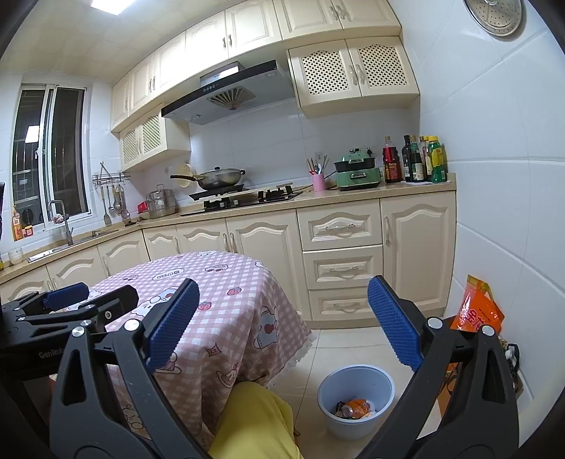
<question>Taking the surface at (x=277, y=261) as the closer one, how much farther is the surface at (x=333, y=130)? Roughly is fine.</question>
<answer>Approx. 0.3m.</answer>
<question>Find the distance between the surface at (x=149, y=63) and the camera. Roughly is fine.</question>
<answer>Approx. 1.3m.</answer>
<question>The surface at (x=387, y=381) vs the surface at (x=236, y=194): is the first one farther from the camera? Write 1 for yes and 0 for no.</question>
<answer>0</answer>
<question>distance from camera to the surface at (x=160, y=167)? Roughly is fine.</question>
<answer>Approx. 2.0m.</answer>
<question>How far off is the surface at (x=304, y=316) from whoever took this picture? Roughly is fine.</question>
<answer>Approx. 1.2m.</answer>
